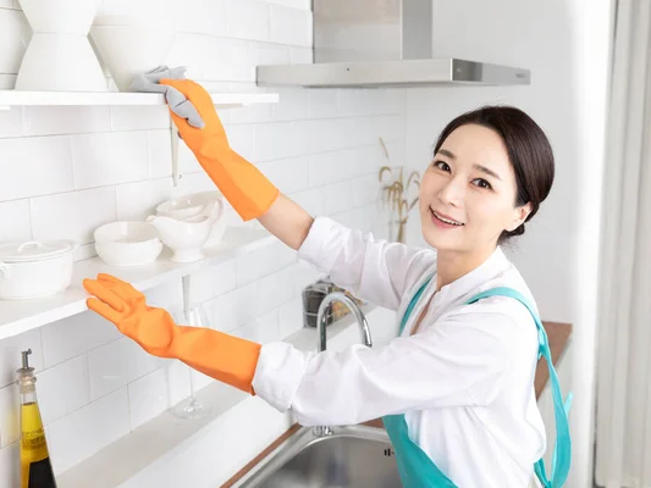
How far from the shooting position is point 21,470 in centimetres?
127

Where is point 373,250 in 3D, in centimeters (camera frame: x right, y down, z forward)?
(11, 2, 167)

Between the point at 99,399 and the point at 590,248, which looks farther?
the point at 590,248

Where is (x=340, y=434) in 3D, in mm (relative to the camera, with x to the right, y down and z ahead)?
(39, 510, 1995)

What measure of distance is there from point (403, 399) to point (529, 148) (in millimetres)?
507

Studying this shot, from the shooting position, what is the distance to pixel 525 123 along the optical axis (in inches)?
53.5

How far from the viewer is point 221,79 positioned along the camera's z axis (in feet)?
5.72

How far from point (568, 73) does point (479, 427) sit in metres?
1.75

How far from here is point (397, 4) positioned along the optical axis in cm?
197

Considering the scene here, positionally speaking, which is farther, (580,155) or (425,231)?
(580,155)

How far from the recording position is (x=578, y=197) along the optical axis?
272 centimetres

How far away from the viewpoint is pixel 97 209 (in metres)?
1.41

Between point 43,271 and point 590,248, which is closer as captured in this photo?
point 43,271

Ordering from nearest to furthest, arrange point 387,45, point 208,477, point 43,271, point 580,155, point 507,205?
point 43,271, point 507,205, point 208,477, point 387,45, point 580,155

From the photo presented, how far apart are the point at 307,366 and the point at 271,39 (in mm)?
1030

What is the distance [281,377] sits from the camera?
1.20m

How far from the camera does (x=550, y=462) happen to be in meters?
2.27

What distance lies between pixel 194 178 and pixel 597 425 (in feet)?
6.92

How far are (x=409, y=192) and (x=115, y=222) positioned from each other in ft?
5.70

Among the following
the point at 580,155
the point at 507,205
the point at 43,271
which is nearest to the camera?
the point at 43,271

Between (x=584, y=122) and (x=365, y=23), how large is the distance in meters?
1.06

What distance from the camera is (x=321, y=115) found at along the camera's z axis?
2229mm

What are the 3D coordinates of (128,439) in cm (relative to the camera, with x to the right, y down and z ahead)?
(-40, 40, 154)
